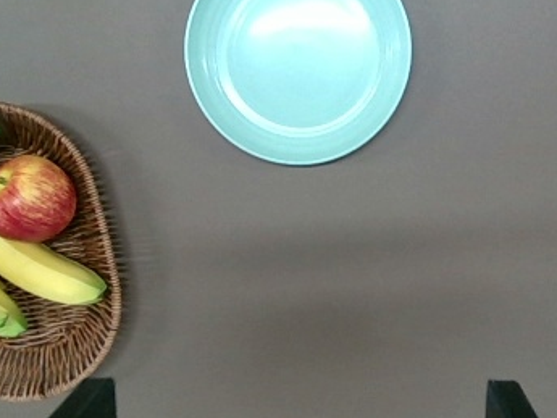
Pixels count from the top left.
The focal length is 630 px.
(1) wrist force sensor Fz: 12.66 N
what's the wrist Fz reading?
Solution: 12.66 N
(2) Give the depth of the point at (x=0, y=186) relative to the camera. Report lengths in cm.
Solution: ~54.1 centimetres
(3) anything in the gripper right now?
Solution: no, it's empty
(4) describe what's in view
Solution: A wicker basket with a red and yellow apple and bananas sits at the left of a grey surface, with a light turquoise plate at the top and dark gripper tips at the bottom edge.
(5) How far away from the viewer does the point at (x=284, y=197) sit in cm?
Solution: ~58.3 centimetres
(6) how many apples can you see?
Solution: just one
